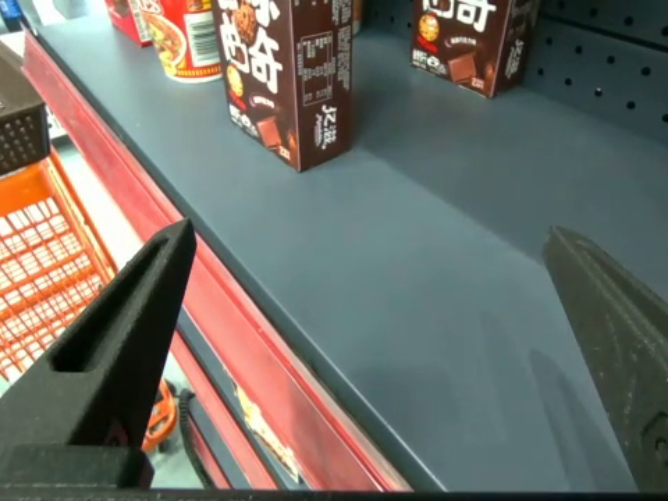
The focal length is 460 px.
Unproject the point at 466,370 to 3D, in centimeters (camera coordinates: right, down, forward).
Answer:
(6.1, 5.5, 20.7)

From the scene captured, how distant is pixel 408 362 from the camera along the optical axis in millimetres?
211

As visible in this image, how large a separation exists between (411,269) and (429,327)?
3.9cm

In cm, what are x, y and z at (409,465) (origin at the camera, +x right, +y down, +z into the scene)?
(3.0, 8.6, 18.1)

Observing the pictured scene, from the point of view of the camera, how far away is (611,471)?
17.6 centimetres

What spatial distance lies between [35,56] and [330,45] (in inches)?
15.31

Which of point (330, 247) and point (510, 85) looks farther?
point (510, 85)

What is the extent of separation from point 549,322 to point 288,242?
146mm

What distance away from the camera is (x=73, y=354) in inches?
3.20

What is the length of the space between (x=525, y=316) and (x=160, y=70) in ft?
1.28

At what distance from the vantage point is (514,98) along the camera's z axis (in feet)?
1.28

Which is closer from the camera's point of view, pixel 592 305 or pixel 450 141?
pixel 592 305

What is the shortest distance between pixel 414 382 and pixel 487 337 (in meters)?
0.04

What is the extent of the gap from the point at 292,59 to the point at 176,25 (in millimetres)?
168

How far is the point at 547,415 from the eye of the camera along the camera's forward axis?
192 mm

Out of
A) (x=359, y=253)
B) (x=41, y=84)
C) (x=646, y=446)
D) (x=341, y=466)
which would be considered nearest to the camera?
(x=646, y=446)

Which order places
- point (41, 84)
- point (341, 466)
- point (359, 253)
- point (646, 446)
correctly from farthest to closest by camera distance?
point (41, 84) > point (359, 253) > point (341, 466) > point (646, 446)

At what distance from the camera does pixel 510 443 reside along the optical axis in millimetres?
184

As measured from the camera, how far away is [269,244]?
0.874 ft

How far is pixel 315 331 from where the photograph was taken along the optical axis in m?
0.22

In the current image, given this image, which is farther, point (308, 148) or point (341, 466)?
point (308, 148)

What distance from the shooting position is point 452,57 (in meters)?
0.39

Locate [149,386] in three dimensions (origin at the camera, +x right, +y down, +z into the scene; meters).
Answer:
(-0.037, 0.028, 0.093)
